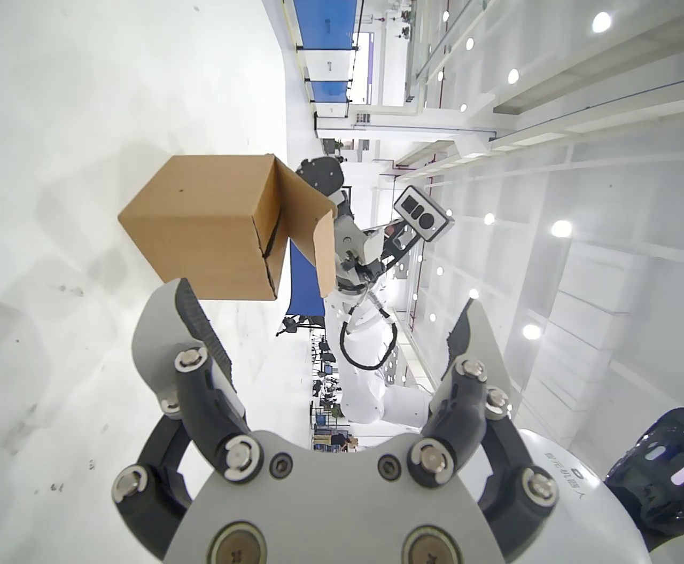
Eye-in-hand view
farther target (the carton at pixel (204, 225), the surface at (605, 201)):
The surface at (605, 201)
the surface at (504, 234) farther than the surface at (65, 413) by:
4.26 m
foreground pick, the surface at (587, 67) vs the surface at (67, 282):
The surface at (67, 282)
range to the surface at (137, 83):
0.15 m
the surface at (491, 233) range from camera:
4.65 m
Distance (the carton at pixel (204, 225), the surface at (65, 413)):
0.11 m
